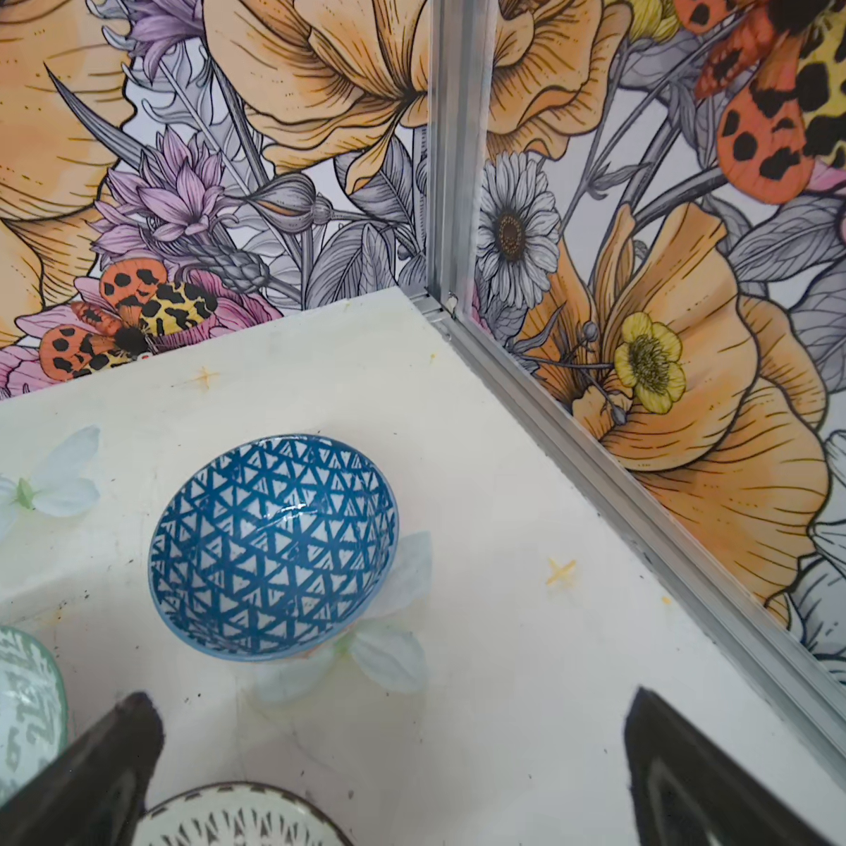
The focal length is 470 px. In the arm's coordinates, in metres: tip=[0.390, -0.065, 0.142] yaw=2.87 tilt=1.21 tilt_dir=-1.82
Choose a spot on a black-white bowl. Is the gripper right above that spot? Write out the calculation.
Black-white bowl: pixel (238, 816)
Spot straight below the gripper: (411, 820)
Error right in the picture ≈ -0.058 m
Error up in the picture ≈ -0.006 m
Picture right, in the arm's axes = (cos(yaw), sin(yaw)) = (cos(2.87), sin(2.87)) = (-0.963, 0.268)
Picture up, in the arm's axes = (-sin(yaw), cos(yaw)) = (-0.268, -0.963)
Move = error right × picture right + error up × picture up = -0.058 × (-0.963, 0.268) + (-0.006) × (-0.268, -0.963) = (0.057, -0.010) m
Target = tip + move = (0.390, -0.065) + (0.057, -0.010) = (0.447, -0.075) m
Length of the move = √(0.057² + (-0.010)²) = 0.058 m
Lined up (within 0.02 m)? 0.058 ≥ 0.02, so no
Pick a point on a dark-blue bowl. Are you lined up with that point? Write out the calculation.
Dark-blue bowl: pixel (272, 547)
Spot straight below the gripper: (411, 820)
Error right in the picture ≈ -0.077 m
Error up in the picture ≈ 0.116 m
Picture right, in the arm's axes = (cos(yaw), sin(yaw)) = (cos(2.87), sin(2.87)) = (-0.963, 0.268)
Picture up, in the arm's axes = (-sin(yaw), cos(yaw)) = (-0.268, -0.963)
Move = error right × picture right + error up × picture up = -0.077 × (-0.963, 0.268) + 0.116 × (-0.268, -0.963) = (0.043, -0.132) m
Target = tip + move = (0.390, -0.065) + (0.043, -0.132) = (0.433, -0.197) m
Length of the move = √(0.043² + (-0.132)²) = 0.139 m
Lined up (within 0.02 m)? 0.139 ≥ 0.02, so no
